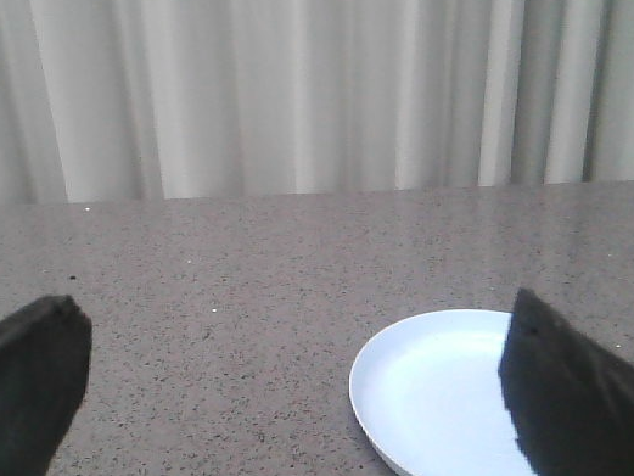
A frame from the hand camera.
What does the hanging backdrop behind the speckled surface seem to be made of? Pale grey fabric
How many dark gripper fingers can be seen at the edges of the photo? There are two dark gripper fingers in view.
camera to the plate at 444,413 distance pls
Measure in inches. 15.9 in.
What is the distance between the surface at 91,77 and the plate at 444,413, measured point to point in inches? 22.6 in.
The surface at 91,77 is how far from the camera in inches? 28.4 in.
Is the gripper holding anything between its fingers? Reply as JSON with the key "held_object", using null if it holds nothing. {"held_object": null}
